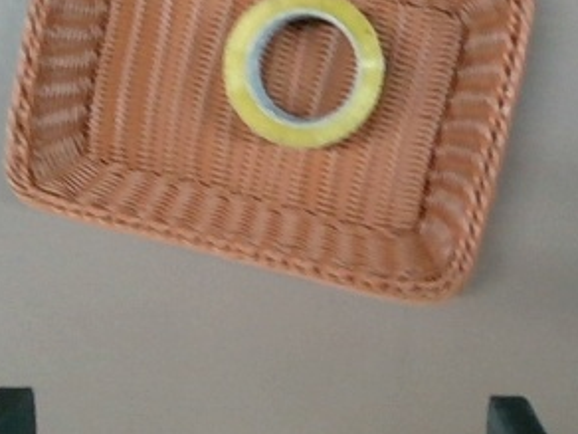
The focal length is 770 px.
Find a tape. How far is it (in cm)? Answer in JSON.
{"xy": [293, 4], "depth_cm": 55.2}
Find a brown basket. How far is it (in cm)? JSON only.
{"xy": [131, 139], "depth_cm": 60.7}
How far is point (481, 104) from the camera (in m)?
0.537
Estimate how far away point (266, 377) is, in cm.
61.7
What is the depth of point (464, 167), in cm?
54.8
